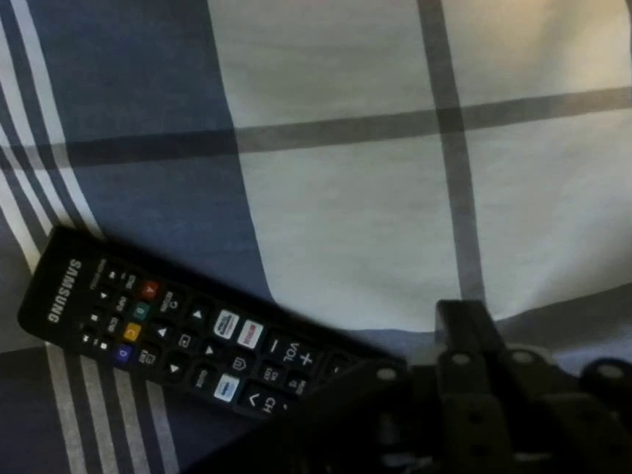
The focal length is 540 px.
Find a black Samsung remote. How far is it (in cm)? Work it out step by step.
Pixel: (121, 308)
Endpoints: (186, 390), (227, 287)
Size in the image = sqrt((227 - 186)^2 + (390 - 287)^2) = 111 px
Physical size ≈ 4.4 cm
Distance from the camera = focal length * physical size / size in the image = 540 * 4.4 / 111 = 21.4 cm
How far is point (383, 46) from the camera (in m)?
0.197
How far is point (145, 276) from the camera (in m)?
0.203
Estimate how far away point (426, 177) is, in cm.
20.1
